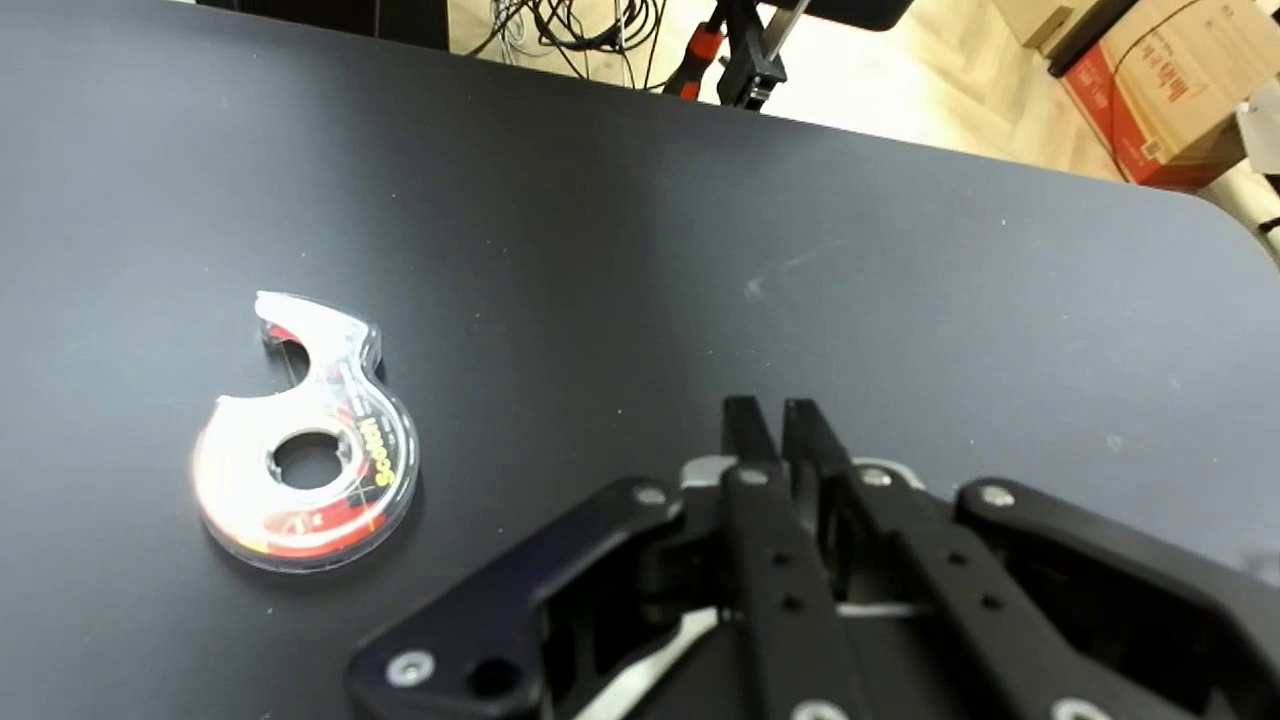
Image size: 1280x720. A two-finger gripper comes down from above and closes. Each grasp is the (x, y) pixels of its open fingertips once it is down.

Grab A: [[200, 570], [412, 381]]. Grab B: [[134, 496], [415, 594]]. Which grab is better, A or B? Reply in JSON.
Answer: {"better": "A", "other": "slips"}

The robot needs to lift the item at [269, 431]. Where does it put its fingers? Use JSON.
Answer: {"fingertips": [[183, 414], [454, 463]]}

